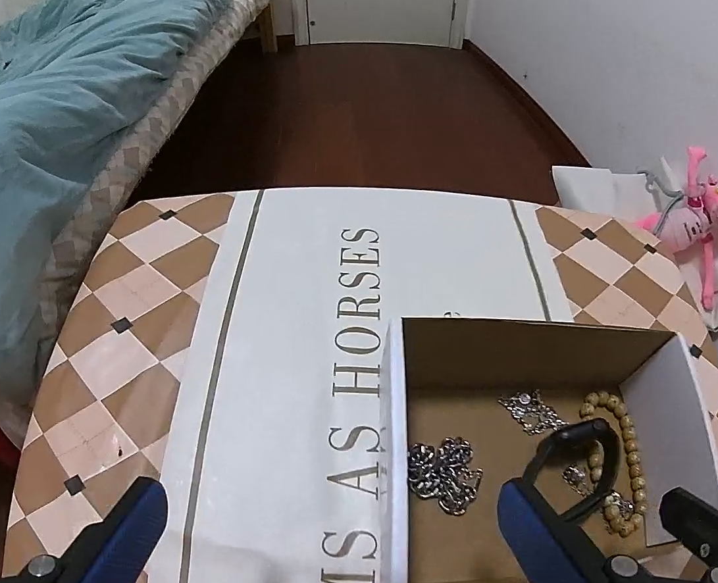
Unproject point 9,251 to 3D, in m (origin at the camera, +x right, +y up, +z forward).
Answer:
(-0.267, 0.046, 0.227)

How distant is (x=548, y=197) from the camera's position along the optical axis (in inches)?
44.58

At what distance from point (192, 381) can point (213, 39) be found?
2.991 ft

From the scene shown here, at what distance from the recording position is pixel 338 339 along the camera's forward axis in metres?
0.255

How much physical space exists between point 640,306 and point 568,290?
0.254 ft

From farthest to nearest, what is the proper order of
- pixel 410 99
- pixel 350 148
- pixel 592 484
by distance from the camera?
pixel 410 99, pixel 350 148, pixel 592 484

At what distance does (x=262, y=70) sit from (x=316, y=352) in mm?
1883

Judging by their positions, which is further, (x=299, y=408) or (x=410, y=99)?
(x=410, y=99)

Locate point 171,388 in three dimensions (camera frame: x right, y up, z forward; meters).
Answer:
(-0.117, -0.058, 0.228)

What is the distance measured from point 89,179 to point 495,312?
1.396ft

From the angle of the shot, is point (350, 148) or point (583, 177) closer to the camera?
point (583, 177)

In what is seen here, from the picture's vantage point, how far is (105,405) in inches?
8.58

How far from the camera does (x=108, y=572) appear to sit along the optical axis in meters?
0.058

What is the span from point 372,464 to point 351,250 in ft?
0.526

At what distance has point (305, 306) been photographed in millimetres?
271

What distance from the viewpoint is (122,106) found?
15.91 inches

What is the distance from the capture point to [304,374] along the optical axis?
23.9cm

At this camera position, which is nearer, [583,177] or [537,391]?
[537,391]

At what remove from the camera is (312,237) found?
31.3cm

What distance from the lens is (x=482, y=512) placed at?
7.37 inches

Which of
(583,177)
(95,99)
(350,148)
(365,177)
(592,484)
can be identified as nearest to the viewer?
(592,484)

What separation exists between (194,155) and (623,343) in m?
1.308

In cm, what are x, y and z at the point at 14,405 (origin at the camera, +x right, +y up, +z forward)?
(-30.8, -8.7, 25.3)
